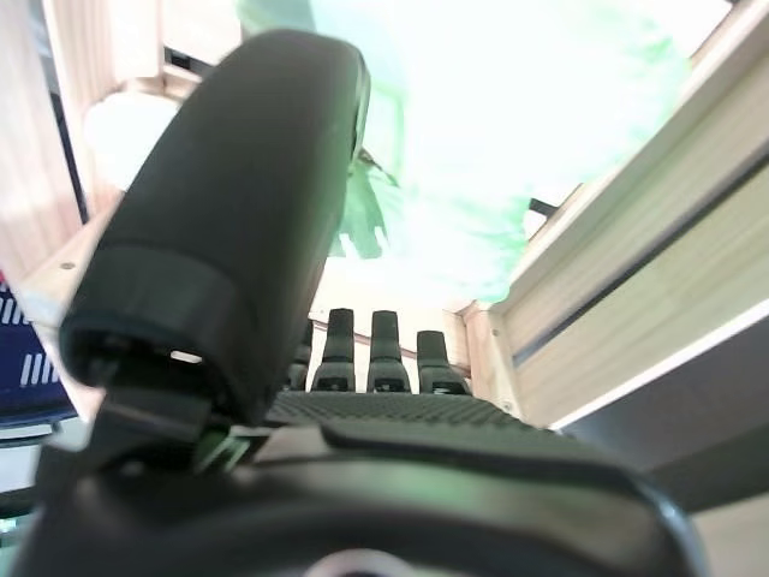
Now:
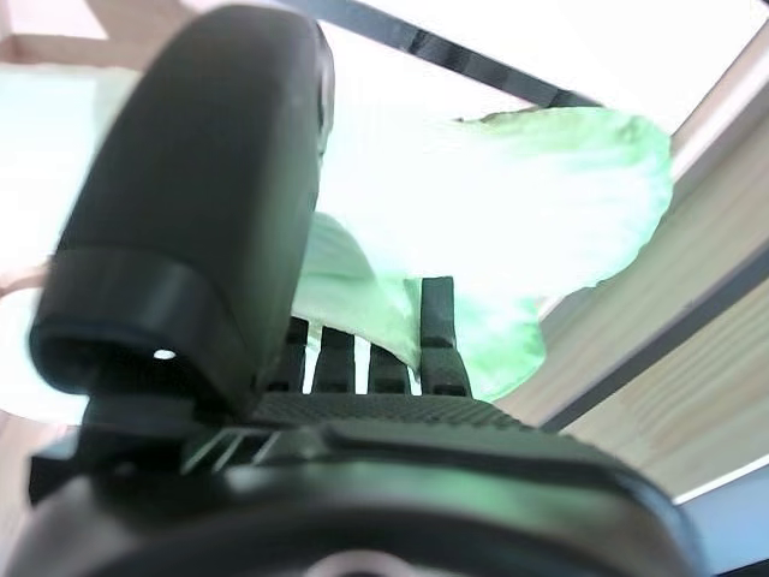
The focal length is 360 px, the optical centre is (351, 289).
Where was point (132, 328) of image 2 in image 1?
on the gripper
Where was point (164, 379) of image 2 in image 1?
on the gripper
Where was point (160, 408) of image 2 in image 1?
on the gripper
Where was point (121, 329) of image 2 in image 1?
on the gripper
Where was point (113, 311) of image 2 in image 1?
on the gripper
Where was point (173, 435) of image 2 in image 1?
on the gripper
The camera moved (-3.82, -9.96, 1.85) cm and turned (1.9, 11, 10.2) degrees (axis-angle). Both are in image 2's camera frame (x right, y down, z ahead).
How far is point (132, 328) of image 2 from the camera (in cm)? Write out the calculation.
In image 1: it moves with the camera, so can't triangulate
Depth by eye ≈ 4.8 cm
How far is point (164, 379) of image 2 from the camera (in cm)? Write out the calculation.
In image 1: it moves with the camera, so can't triangulate
Depth by eye ≈ 5.3 cm
